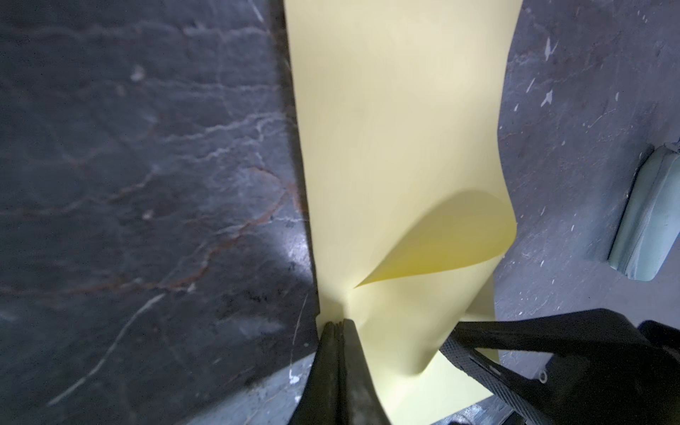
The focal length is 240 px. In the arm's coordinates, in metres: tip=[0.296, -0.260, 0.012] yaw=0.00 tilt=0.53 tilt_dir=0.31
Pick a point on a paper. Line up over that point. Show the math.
Paper: pixel (400, 65)
Where the gripper would land: (332, 332)
Offset right in the image ≈ 0.021 m
Offset up in the image ≈ 0.092 m
Image right, in the arm's axes = (cos(yaw), sin(yaw)) = (cos(0.00), sin(0.00)) = (1.000, 0.000)
Image up, in the arm's axes = (-sin(yaw), cos(yaw)) = (0.000, 1.000)
Move = offset right × image right + offset up × image up = 0.021 × (1.000, 0.000) + 0.092 × (0.000, 1.000) = (0.021, 0.092) m
Goal = tip + move = (0.296, -0.260) + (0.021, 0.092) = (0.317, -0.168) m
Distance to move = √(0.021² + 0.092²) = 0.094 m
Lined up before moving (within 0.02 m)? 0.094 ≥ 0.02, so no
